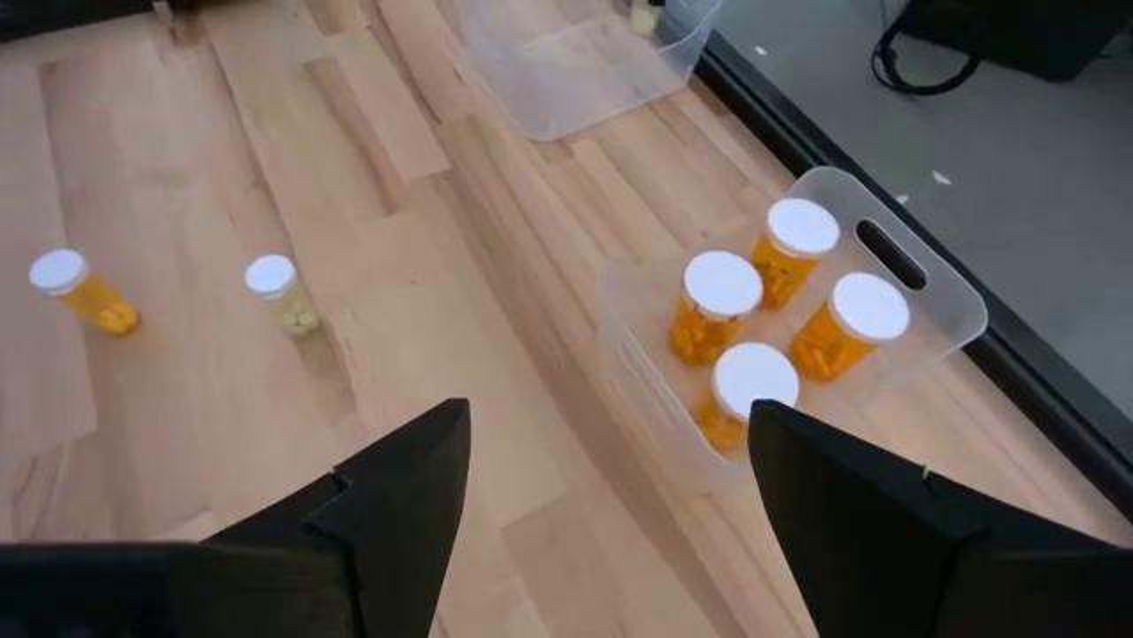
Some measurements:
(1) Which direction should a lid resting on the bottle at 61,275 be shifted in the image to cover the white cap at 871,307 instead, right or left?
Solution: Right.
(2) Which direction, left or right, should a viewer glance to move from the bottle at 61,275 over to the white cap at 871,307 in this picture?
Solution: Right.
